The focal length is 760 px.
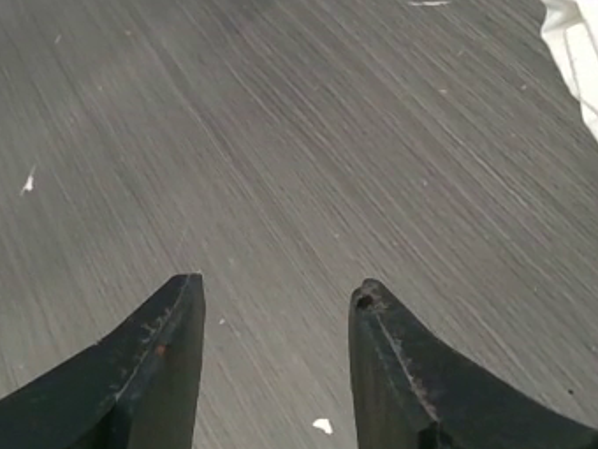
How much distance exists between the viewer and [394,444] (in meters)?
0.088

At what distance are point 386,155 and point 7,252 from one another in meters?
0.266

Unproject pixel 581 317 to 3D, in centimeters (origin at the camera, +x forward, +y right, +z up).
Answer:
(33.6, 12.4, -4.1)

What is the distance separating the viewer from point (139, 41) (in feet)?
1.730

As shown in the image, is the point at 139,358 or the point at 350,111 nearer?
the point at 139,358

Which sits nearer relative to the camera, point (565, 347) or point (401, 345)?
point (401, 345)

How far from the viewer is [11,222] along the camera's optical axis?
0.515m

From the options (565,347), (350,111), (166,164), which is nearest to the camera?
(565,347)

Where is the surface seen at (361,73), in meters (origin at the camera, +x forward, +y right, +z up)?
(0.436, 0.036, 0.087)

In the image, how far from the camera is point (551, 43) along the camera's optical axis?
38.5 cm

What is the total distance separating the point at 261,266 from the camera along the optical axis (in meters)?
0.417

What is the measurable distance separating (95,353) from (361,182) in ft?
1.030

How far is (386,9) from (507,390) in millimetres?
386

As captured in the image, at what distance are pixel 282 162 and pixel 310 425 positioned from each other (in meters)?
0.148

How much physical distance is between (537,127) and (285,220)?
140mm

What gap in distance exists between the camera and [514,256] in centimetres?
35.9

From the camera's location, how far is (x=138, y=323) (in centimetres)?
11.7

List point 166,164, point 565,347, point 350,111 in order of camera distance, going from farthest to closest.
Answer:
point 166,164
point 350,111
point 565,347

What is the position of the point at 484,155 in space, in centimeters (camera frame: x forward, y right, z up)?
(38.4, 9.3, 3.5)

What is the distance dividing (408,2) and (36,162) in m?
0.276

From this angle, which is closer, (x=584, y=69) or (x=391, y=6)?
(x=584, y=69)

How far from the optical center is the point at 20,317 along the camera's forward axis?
0.478 m

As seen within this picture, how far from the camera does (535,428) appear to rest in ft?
0.255
